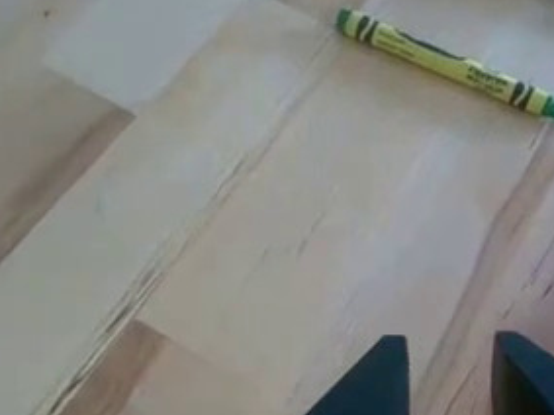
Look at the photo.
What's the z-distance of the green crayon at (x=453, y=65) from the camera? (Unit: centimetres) 22.1 cm
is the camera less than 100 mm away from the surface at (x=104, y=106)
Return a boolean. false
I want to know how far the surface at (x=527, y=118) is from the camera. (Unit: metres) 0.216 m
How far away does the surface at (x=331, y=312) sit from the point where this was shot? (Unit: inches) 7.4 in
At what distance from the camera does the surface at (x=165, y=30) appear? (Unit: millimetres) 242 mm
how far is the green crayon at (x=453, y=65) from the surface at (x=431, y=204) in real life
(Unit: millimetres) 54 mm
